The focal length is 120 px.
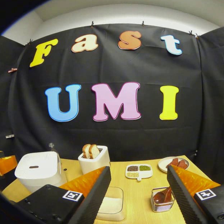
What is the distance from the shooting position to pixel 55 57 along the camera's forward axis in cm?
81.0

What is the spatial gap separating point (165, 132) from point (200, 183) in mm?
860

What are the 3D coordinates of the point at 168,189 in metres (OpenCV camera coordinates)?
(0.177, 0.305, 0.277)

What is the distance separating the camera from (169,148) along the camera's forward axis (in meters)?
0.841

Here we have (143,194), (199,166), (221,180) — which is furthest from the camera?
(199,166)

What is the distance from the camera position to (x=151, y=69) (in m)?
0.853

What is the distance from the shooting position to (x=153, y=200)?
26.5 cm

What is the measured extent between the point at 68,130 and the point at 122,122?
16.67 inches

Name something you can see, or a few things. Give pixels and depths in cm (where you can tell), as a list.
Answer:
- white rice cooker (37, 169)
- white toaster (93, 160): 52.1 cm
- wire chopstick holder (162, 206)
- divided dish (138, 171): 57.9 cm
- wooden table (141, 217)

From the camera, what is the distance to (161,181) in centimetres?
44.4

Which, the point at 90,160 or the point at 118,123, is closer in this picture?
the point at 90,160

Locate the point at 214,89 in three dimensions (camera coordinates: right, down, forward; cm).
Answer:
(85.9, -24.5, 68.7)

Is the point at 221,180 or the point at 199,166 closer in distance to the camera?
the point at 221,180

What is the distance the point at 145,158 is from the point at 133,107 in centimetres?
47.9

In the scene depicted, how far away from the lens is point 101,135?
848 mm

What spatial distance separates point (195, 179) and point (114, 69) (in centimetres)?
88.7

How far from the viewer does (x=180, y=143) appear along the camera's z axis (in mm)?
839

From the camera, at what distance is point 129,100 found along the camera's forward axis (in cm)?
84.0
